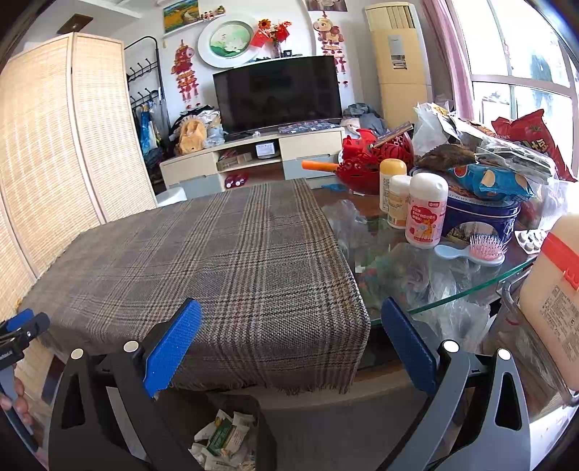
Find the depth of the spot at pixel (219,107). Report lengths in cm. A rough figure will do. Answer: The spot at pixel (219,107) appears at a camera distance of 167 cm.
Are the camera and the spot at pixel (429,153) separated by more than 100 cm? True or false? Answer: false
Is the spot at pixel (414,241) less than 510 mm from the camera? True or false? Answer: true
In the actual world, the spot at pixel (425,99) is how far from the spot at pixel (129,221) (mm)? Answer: Between the spot at pixel (425,99) and the spot at pixel (129,221), the distance is 2010 mm.
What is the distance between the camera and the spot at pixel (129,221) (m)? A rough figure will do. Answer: The camera is separated from the spot at pixel (129,221) by 0.63 m.
